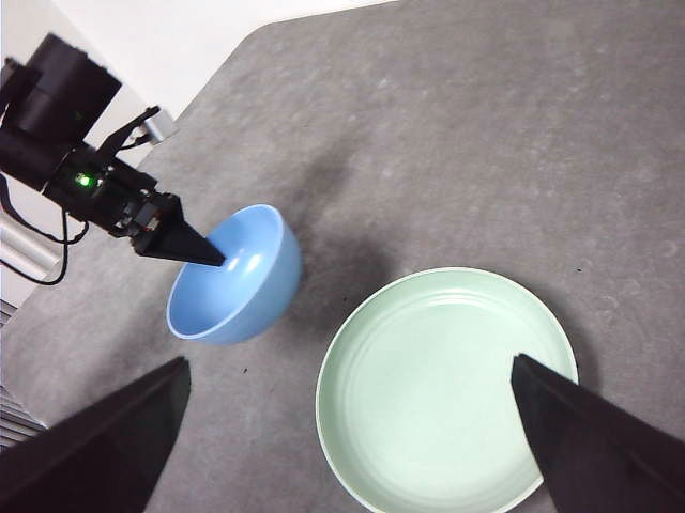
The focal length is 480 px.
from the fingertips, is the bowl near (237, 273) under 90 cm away Yes
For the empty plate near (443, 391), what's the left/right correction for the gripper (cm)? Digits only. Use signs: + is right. 7.1
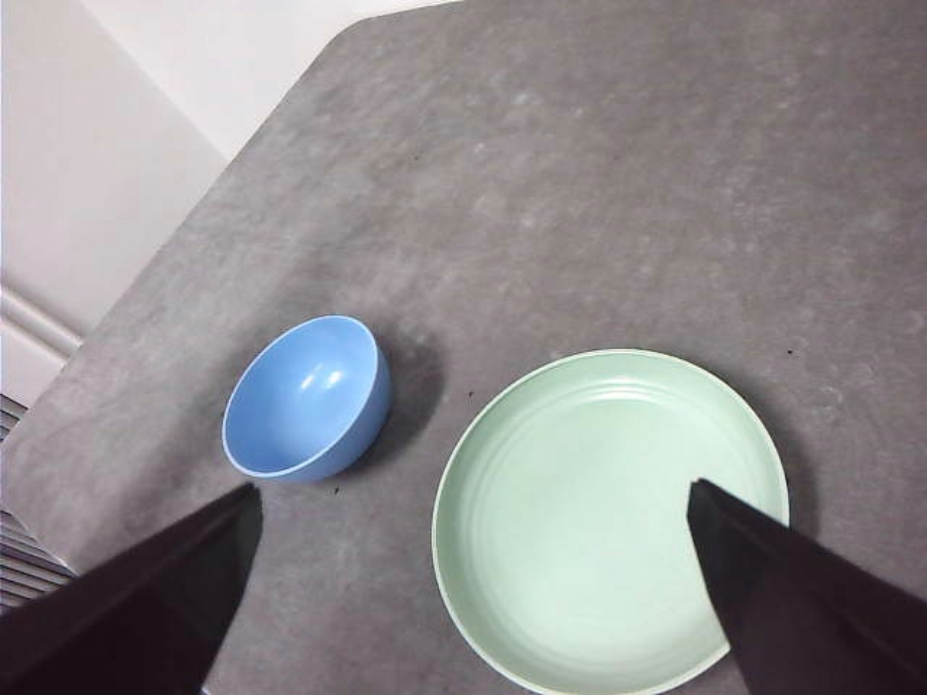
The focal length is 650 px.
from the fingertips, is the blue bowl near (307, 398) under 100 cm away Yes
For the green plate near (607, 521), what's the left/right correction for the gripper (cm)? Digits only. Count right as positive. 7.5
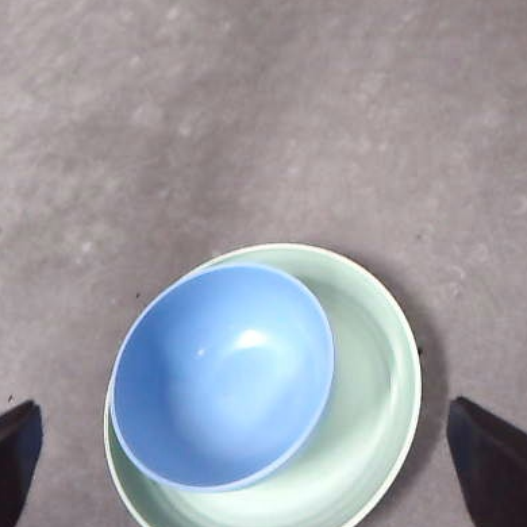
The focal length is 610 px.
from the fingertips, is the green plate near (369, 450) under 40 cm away Yes
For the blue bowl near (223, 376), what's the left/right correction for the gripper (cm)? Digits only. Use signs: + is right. -1.4
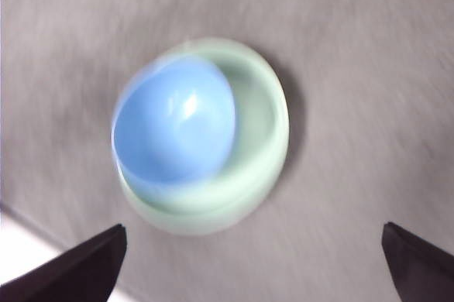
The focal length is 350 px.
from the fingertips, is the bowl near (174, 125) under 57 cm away Yes
